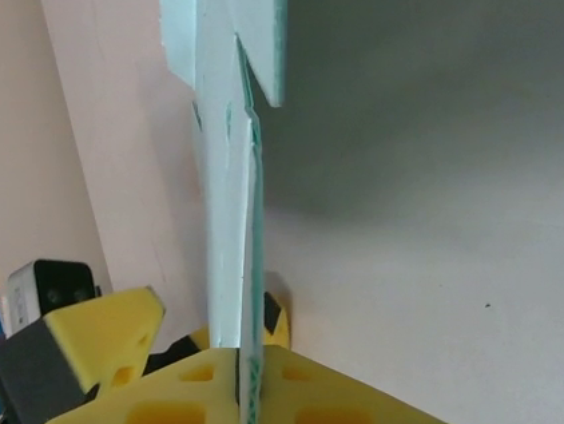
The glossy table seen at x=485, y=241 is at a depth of 18 cm.
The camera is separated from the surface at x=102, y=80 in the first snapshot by 48 cm.
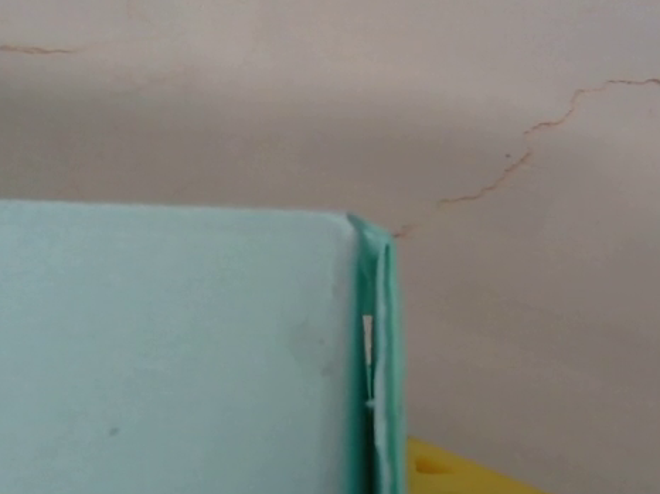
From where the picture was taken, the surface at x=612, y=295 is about 15 cm away.
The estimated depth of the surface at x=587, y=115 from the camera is 17 cm.
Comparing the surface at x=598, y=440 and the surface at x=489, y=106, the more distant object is the surface at x=489, y=106.
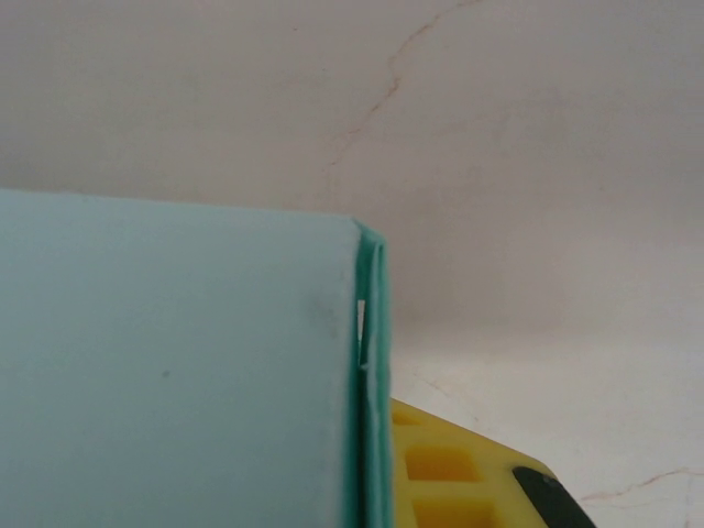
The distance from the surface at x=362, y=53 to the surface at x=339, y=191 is 4 cm.
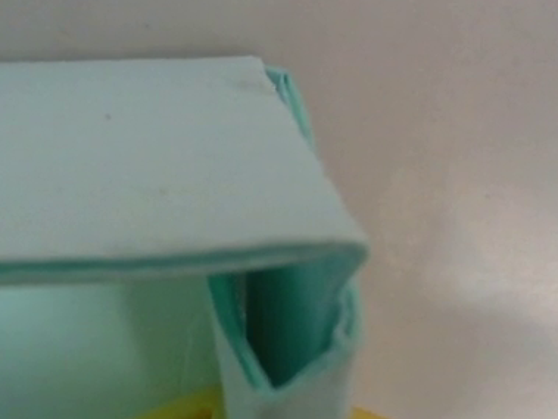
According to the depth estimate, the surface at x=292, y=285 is 5 cm from the camera.
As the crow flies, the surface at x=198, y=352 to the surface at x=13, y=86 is 5 cm.
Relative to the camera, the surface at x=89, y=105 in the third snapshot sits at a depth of 14 cm.
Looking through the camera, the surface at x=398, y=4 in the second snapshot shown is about 18 cm away.
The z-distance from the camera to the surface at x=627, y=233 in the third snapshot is 14 cm.
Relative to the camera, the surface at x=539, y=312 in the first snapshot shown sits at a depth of 17 cm.
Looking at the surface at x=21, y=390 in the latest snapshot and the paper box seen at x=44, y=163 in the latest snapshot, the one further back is the surface at x=21, y=390 in the latest snapshot.
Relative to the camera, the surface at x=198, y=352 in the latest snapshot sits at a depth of 9 cm.
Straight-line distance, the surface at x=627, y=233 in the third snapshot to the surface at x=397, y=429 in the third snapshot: 11 cm.
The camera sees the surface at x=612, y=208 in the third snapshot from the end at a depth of 16 cm.
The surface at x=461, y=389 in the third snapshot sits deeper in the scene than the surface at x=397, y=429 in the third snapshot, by 7 cm.
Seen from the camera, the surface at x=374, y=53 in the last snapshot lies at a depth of 6 cm.
